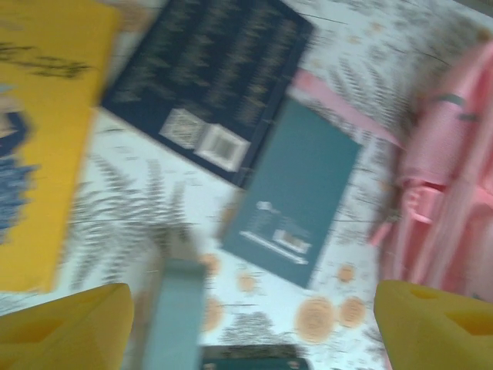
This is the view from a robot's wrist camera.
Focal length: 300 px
If this photo were printed on clear film and viewed from the front, would the yellow book @ <55, 42> be on the left or right of the teal book @ <278, 231>?
left
Suppose the frame were flipped horizontally; would the teal book @ <278, 231> then be leftward of the yellow book @ <55, 42>?
yes
If the image is revealed gradually from the bottom up, which of the yellow book @ <55, 42> or the teal book @ <278, 231> appears first?
the teal book
